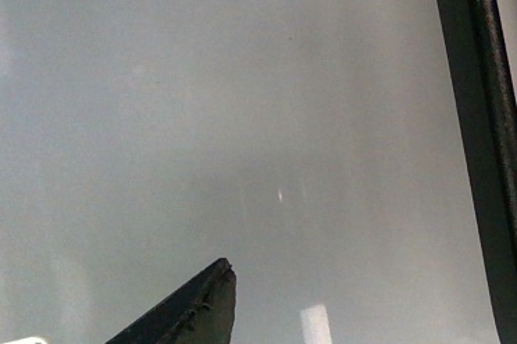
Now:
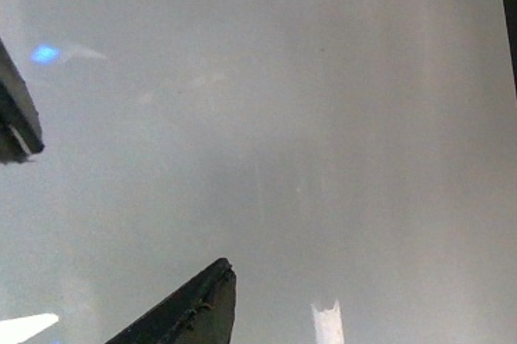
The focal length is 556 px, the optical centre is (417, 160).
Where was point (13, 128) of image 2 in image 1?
moved
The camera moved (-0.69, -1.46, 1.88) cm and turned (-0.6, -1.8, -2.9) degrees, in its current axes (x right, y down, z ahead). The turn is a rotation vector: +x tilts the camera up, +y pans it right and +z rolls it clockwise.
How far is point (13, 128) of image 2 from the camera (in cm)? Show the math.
Match in image 1: it moved, so can't triangulate
Estimated depth ≈ 7.9 cm
